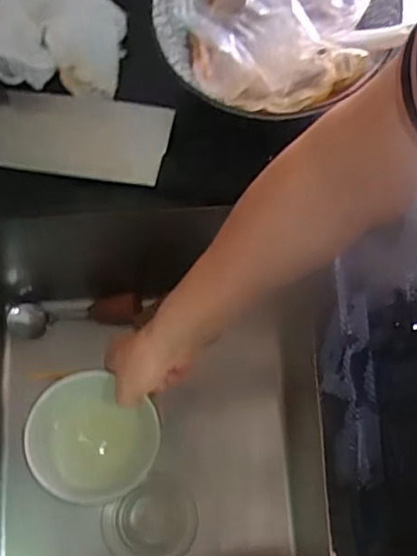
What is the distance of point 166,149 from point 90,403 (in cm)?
24.9

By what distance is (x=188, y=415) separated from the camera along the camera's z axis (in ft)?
2.932

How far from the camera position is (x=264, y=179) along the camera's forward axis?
16.01 inches

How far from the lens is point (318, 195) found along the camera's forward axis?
0.382 metres

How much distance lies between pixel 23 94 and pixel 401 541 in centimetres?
52.1

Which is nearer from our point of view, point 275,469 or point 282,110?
point 282,110

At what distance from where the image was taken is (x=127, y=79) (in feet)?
1.823

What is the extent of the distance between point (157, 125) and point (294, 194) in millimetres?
192

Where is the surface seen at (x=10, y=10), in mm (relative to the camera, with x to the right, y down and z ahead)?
(-176, -227, 549)

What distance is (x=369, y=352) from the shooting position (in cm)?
44.8

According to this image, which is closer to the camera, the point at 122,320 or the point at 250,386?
the point at 122,320

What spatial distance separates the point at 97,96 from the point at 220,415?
55.5 cm

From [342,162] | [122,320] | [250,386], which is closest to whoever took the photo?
[342,162]

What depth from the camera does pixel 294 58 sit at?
43.9 centimetres

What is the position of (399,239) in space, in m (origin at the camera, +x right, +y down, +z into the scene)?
(0.166, -0.029, 0.484)

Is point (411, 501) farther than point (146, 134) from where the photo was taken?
No

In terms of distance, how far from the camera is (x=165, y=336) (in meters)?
0.444

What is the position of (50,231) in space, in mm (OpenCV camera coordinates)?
(-146, -37, 526)

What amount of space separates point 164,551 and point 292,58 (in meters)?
0.496

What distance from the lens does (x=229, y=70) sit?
0.438m

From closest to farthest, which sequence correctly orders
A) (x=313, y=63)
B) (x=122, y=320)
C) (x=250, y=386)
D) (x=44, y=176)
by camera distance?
(x=313, y=63)
(x=44, y=176)
(x=122, y=320)
(x=250, y=386)

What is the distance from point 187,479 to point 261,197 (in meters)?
0.651

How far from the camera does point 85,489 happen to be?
1.628 ft
